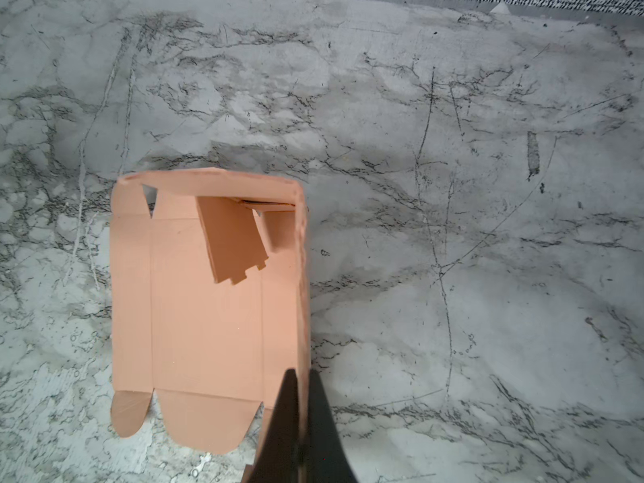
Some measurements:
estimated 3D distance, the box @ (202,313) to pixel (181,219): 0.075 m.
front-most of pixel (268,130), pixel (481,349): Pixel (481,349).
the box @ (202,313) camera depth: 0.221 m.
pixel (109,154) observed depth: 0.289 m.
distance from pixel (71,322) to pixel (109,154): 0.170 m.
